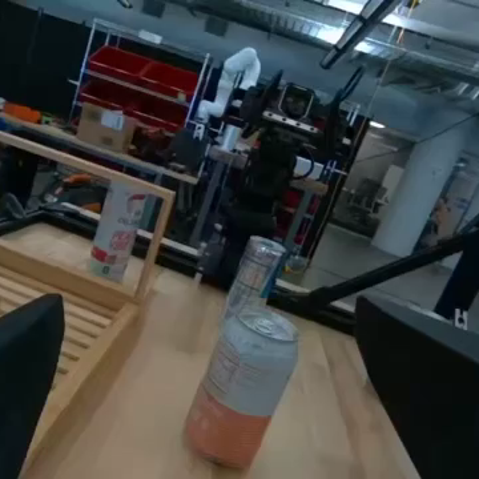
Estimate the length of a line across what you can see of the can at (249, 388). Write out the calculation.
Physical size ≈ 6.0 cm
Edges: (206, 371), (279, 400)
Size in the image = √((279 - 206)² + (400 - 371)²) = 79 px
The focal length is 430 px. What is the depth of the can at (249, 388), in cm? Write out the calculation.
Depth = focal length × physical size / size in the image = 430 × 6.0 / 79 = 32.7 cm
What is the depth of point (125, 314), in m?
0.515
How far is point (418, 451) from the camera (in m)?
0.084
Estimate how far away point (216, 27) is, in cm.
464.3
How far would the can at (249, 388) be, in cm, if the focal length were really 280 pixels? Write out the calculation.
Depth = focal length × physical size / size in the image = 280 × 6.0 / 79 = 21.3 cm
